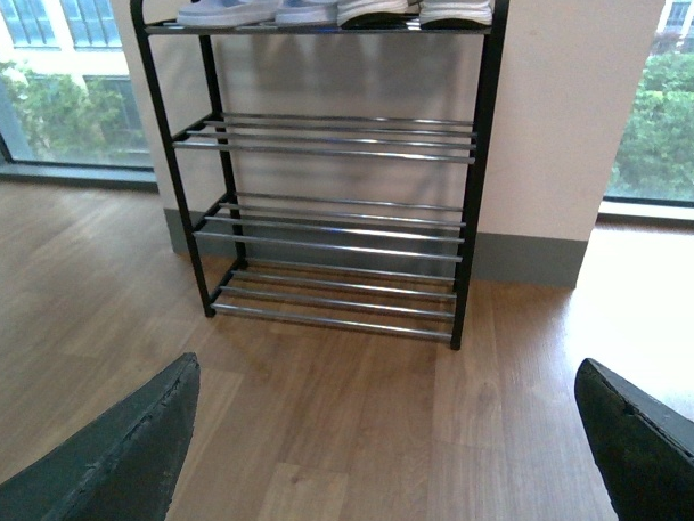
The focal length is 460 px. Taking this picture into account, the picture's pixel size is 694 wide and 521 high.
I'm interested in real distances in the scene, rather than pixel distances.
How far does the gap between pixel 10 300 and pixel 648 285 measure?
139.0 cm

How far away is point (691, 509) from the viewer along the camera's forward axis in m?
0.068

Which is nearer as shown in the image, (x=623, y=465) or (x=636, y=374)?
(x=623, y=465)

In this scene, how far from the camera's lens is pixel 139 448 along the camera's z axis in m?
0.074

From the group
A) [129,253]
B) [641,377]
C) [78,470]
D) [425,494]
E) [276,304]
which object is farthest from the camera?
[129,253]

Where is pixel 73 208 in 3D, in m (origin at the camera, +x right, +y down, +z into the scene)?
(-0.814, -0.156, 1.350)

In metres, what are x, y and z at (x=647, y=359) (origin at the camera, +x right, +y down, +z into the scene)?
(0.530, 0.175, 0.784)

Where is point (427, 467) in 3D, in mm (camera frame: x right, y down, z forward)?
(114, 292, 630)

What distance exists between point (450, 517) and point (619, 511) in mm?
571

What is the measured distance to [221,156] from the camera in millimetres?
921

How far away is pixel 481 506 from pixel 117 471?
0.627 meters

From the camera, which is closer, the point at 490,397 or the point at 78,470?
the point at 78,470

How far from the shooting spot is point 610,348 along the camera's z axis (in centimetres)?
81.0

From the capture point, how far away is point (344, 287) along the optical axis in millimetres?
924

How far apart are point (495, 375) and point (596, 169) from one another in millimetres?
407

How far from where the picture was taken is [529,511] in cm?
57.5

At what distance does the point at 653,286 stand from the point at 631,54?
0.507m

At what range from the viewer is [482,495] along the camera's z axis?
0.595m

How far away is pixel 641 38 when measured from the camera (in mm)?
681

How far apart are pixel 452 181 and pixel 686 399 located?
524 mm

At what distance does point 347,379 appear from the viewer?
77.5 cm

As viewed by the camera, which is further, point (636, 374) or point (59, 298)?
point (59, 298)

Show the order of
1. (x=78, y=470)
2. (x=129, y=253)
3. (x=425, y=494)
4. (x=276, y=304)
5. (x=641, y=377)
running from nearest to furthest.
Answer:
(x=78, y=470) < (x=425, y=494) < (x=641, y=377) < (x=276, y=304) < (x=129, y=253)
